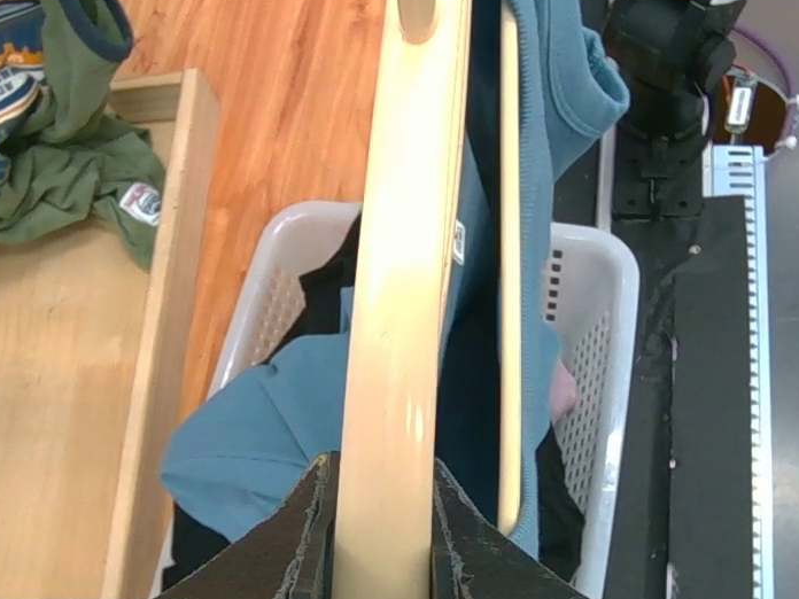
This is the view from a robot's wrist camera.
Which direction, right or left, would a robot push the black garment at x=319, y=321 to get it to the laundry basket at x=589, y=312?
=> right
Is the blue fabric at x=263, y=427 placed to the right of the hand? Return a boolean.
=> false
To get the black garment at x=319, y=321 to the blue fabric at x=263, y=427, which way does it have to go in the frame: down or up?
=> down
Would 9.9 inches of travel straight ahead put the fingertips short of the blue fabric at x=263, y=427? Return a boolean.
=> false
